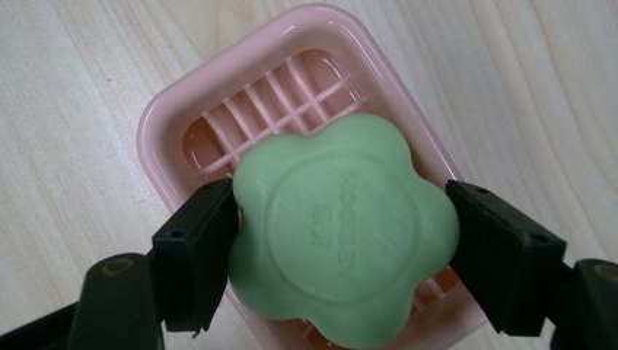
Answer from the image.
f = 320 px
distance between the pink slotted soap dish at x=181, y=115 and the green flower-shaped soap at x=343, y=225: 6.6 cm
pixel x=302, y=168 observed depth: 7.4 cm
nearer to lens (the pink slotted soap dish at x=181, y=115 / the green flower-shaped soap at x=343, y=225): the green flower-shaped soap
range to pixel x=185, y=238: 6.4 cm
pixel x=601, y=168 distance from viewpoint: 14.0 cm
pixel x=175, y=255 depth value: 6.5 cm
